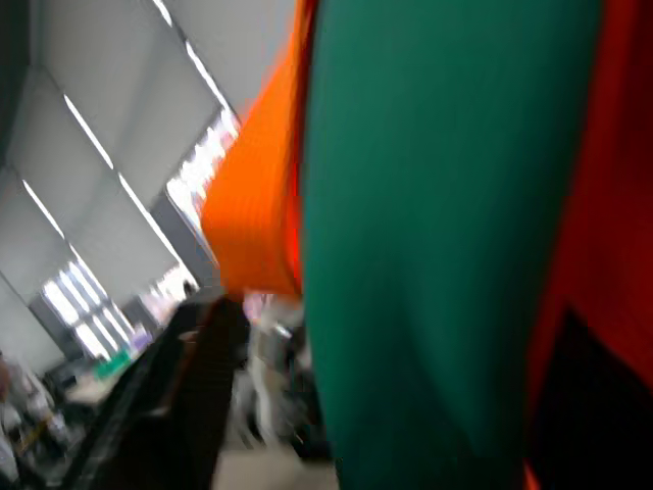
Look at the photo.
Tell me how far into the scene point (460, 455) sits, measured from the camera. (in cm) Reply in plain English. From the lens, point (460, 455) is about 6.1 centimetres away.
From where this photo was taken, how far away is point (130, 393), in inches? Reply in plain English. Point (130, 393) sits 2.5 inches from the camera.
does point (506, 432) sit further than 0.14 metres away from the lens no
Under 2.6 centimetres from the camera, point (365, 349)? no
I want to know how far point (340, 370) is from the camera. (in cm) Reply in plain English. From where the picture was taken, point (340, 370) is about 6.3 centimetres away.
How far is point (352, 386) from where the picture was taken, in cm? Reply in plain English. From the lens, point (352, 386) is about 6.3 centimetres away.
